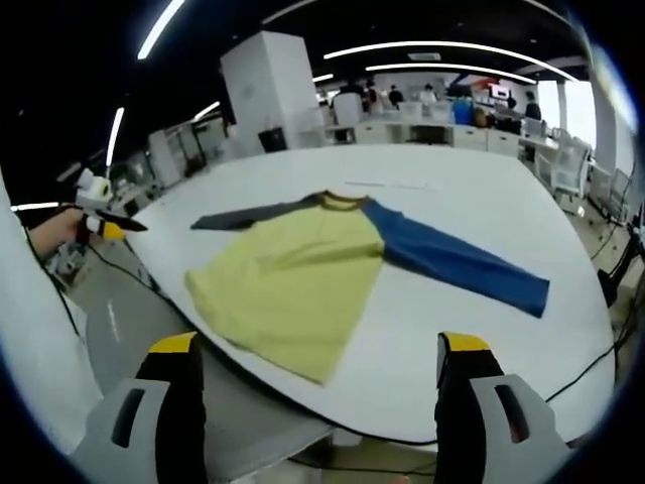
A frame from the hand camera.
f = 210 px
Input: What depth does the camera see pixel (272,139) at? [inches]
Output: 104.1 in
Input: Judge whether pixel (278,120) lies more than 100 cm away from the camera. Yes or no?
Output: yes
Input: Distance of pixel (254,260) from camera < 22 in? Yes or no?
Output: yes
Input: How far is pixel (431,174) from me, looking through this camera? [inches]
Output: 23.9 in
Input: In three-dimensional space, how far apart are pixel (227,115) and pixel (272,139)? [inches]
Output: 52.7 in
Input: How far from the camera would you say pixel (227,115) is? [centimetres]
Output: 303.2 cm
